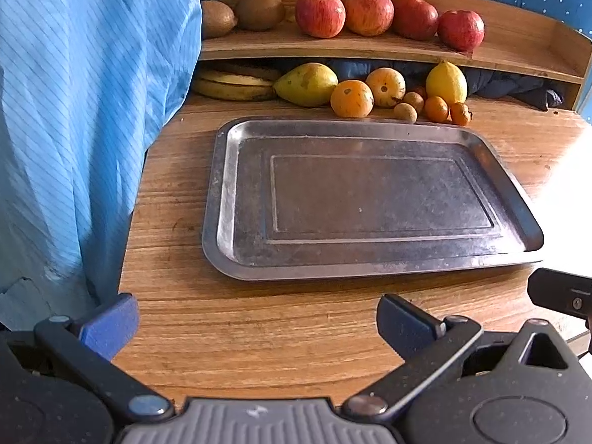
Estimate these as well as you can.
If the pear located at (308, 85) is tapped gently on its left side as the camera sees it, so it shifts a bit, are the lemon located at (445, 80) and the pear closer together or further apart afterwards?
closer together
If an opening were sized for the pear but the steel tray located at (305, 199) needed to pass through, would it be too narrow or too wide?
too narrow
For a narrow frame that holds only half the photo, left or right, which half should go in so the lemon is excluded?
left
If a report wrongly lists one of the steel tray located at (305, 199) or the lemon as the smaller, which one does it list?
the steel tray
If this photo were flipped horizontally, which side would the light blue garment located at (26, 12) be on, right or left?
right
